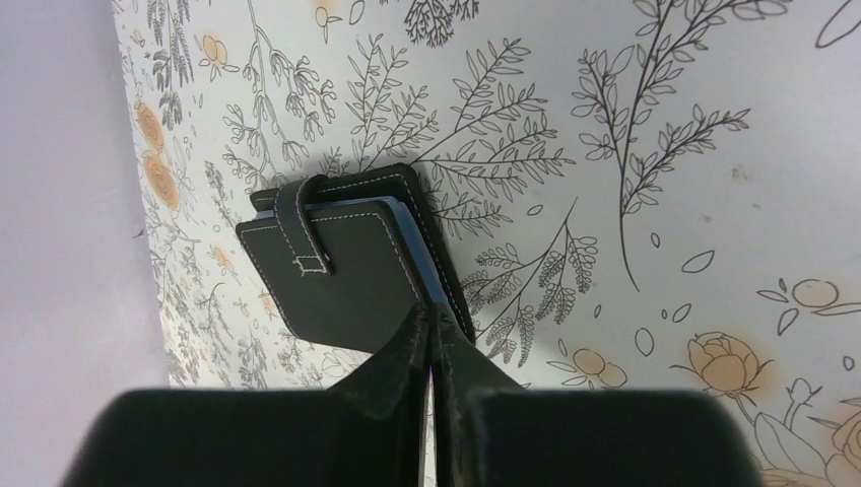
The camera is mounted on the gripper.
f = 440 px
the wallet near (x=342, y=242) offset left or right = left by 33 millimetres
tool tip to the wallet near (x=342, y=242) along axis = 24 millimetres
